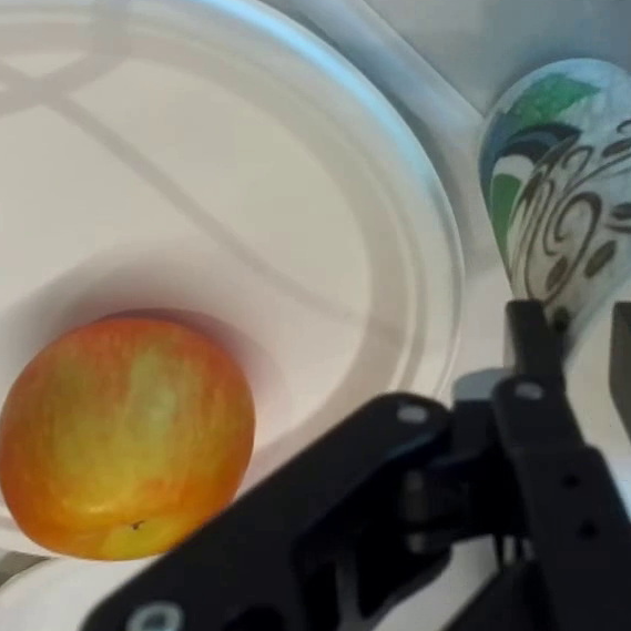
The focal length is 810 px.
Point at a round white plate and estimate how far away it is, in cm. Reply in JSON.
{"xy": [36, 611], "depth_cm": 33.8}
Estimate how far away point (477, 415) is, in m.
0.130
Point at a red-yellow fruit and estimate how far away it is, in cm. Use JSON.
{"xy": [124, 439], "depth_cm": 23.2}
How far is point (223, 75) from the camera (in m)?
0.229
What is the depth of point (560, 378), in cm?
13.5
